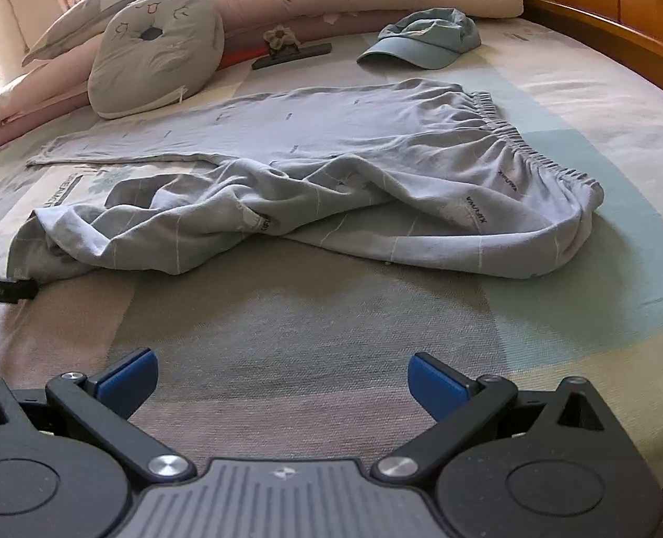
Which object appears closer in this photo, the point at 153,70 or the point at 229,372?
the point at 229,372

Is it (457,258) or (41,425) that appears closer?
(41,425)

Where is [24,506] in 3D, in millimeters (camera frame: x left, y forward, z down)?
(43, 35, 35)

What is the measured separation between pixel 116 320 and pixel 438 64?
1.796ft

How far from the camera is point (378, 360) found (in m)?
0.197

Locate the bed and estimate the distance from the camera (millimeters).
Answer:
[612, 323], 178 millimeters

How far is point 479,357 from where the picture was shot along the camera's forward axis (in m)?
0.187

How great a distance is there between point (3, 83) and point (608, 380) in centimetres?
280.2

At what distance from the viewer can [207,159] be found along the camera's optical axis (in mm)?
394

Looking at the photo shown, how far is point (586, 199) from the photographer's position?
0.699ft

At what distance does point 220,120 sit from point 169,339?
362 mm

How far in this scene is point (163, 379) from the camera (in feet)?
0.674

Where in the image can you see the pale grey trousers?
(325, 175)

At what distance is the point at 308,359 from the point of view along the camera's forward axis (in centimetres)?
20.4

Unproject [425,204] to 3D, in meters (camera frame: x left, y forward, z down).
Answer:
(-0.062, 0.251, -0.042)

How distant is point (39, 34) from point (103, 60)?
7.008ft

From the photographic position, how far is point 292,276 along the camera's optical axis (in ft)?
0.819

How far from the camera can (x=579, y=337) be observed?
7.06 inches

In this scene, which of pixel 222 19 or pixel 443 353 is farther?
pixel 222 19
